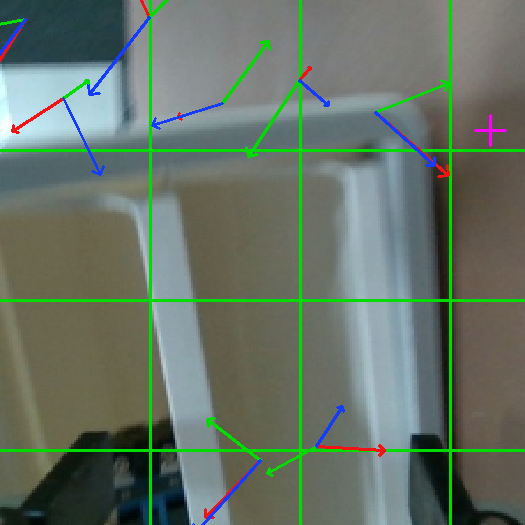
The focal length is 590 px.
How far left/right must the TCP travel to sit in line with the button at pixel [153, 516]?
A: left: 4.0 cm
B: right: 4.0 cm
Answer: A
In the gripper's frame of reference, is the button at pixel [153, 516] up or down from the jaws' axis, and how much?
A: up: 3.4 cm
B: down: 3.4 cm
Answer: B
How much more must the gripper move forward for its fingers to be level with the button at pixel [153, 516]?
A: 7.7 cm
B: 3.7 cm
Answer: B
